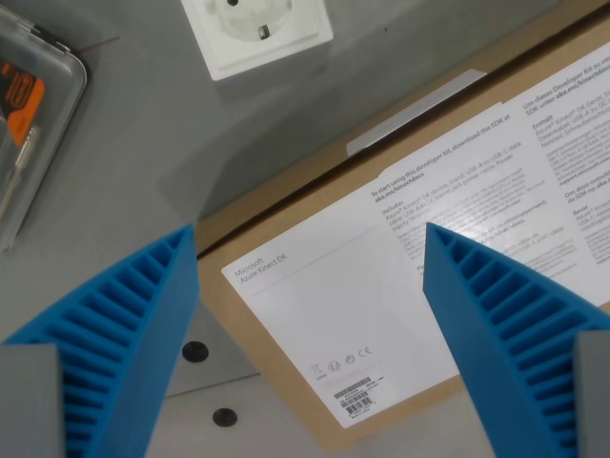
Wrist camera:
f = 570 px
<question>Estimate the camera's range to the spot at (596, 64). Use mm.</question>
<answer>262 millimetres</answer>
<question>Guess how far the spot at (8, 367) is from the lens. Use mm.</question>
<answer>88 millimetres</answer>
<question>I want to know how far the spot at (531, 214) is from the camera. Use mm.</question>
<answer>291 millimetres</answer>
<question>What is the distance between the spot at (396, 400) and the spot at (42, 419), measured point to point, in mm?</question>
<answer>279 millimetres</answer>
